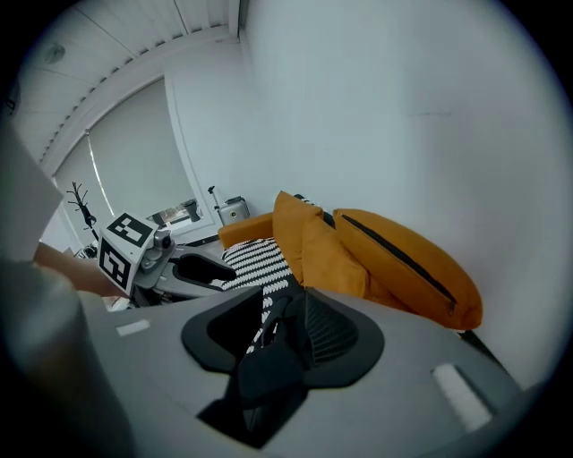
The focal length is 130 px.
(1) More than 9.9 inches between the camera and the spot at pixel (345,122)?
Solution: yes
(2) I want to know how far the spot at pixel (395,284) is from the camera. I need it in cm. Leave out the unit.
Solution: 20.0
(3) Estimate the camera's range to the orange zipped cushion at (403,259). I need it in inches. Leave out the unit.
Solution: 7.2
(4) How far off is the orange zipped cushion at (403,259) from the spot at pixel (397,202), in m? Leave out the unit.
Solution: 0.178
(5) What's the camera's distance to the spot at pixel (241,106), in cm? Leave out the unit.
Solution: 127.8
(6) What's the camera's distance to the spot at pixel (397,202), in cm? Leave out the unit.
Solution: 28.6
